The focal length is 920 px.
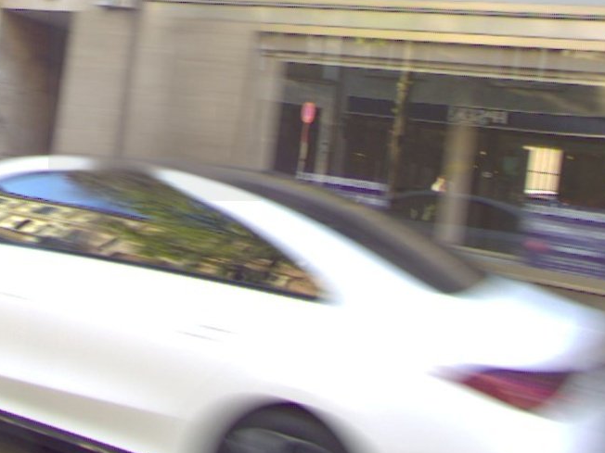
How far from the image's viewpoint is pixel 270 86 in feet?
31.3

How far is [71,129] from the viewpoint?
1225 centimetres

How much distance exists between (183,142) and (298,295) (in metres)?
7.76

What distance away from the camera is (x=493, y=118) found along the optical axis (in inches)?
698

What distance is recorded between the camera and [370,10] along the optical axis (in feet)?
29.8

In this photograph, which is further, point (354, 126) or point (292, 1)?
point (354, 126)

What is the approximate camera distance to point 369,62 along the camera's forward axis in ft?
30.3

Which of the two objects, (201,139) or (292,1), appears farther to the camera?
(201,139)

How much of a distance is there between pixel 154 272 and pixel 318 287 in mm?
667

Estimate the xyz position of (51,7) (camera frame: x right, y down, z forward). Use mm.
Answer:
(-2858, -2436, 10167)

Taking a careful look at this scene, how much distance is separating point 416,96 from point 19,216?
46.5ft

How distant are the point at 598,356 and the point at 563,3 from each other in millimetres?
5393

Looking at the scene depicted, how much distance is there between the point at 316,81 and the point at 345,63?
274 inches

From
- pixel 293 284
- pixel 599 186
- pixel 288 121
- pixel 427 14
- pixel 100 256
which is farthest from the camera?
pixel 599 186

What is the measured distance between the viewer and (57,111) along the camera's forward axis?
11.9 m

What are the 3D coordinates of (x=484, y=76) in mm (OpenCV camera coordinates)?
(1600, -1337, 8937)

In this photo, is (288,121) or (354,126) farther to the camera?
(354,126)

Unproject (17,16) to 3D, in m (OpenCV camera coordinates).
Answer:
(-3.46, -2.48, 10.70)

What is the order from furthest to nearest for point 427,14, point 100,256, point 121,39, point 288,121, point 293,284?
1. point 288,121
2. point 121,39
3. point 427,14
4. point 100,256
5. point 293,284

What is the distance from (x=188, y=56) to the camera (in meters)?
11.1

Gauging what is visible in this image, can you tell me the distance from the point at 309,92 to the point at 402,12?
6.96 metres

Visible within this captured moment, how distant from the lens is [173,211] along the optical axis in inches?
157

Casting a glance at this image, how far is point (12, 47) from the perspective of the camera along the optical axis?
10746 mm
